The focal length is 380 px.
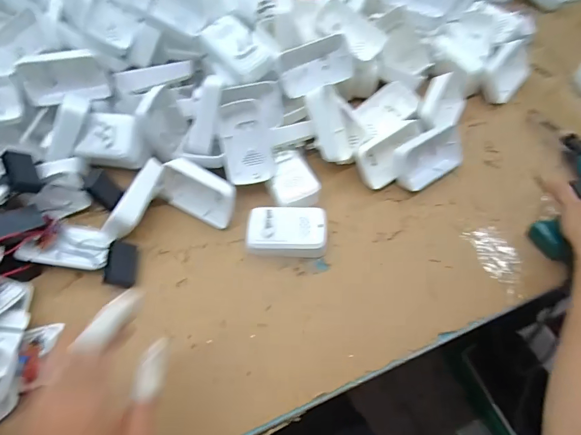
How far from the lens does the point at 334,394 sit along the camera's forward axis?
0.37m

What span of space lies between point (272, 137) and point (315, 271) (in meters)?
0.17

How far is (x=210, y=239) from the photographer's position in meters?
0.46

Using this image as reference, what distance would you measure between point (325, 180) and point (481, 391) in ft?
2.71

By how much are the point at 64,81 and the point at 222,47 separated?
21.2 centimetres

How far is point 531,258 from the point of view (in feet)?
1.47

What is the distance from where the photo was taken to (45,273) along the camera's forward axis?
43.3 centimetres

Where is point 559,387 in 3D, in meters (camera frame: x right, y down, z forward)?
(0.249, 0.157, 0.349)

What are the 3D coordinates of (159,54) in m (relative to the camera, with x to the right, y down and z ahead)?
(-0.175, -0.219, 0.505)

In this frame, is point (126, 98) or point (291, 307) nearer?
point (291, 307)

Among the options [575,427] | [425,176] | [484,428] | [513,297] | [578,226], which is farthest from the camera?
[484,428]

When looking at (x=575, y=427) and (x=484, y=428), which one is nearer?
(x=575, y=427)

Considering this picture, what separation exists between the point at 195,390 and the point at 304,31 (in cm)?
47.4

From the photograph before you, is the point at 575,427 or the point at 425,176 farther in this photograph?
the point at 425,176

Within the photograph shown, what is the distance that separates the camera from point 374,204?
48.0 centimetres

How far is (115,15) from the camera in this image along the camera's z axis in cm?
48.8

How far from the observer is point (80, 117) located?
454mm

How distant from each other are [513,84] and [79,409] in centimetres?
65.1

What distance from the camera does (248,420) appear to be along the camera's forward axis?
1.180 ft

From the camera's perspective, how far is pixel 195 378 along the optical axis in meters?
0.38

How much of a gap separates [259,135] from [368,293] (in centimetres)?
22.9

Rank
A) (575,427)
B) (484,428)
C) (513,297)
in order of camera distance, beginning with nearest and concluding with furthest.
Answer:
(575,427), (513,297), (484,428)

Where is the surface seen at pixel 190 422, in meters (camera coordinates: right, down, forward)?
(-0.094, 0.193, 0.356)
